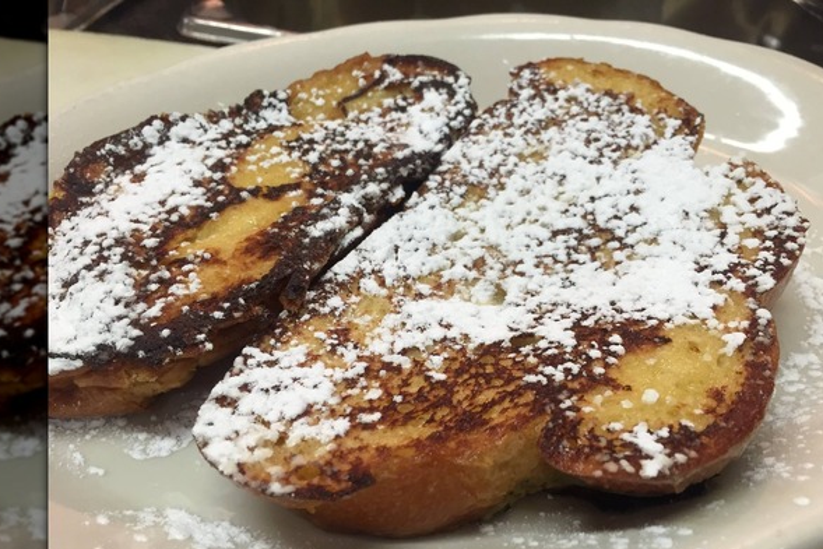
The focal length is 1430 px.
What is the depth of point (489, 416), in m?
0.282
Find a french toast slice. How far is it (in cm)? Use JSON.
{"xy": [524, 323], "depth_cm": 29.1}
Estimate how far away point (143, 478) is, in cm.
28.2
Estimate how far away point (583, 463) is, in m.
0.272
